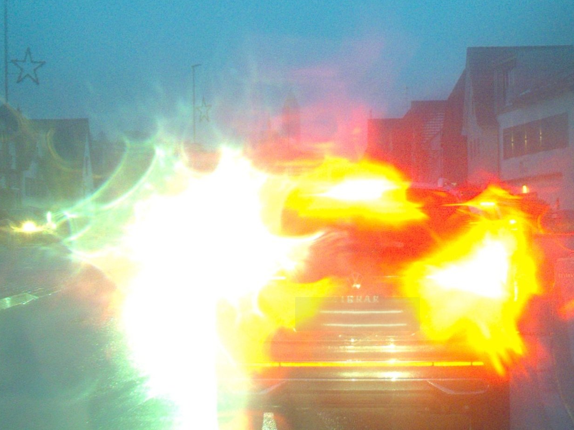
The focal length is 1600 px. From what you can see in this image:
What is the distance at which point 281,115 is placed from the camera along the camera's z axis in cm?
904

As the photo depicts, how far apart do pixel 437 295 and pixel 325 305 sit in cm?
65

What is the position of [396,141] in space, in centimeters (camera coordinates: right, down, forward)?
(62, -42, 905)

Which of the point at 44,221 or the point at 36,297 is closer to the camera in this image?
the point at 36,297

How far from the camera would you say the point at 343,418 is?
894 cm

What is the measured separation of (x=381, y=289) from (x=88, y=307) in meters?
13.6

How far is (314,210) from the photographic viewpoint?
9220 millimetres

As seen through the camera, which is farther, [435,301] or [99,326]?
[99,326]

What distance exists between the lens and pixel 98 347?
667 inches

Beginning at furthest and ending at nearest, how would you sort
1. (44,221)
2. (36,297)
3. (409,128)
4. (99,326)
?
(44,221), (36,297), (99,326), (409,128)

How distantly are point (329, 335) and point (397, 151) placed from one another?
1.11 m

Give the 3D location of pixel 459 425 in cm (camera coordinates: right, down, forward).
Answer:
(97, 118, 896)

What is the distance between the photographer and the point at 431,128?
895cm

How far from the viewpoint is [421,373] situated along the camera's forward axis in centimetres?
892

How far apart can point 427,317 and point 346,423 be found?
0.75 m

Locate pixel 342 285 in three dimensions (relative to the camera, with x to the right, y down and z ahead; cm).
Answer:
(31, 40, 906)

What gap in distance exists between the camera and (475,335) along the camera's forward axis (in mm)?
8972

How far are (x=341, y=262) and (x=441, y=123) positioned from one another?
0.99m

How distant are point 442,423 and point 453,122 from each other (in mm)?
1682

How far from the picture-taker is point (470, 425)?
897 centimetres

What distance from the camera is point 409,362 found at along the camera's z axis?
29.4ft

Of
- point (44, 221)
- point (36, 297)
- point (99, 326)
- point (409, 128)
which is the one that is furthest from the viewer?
point (44, 221)
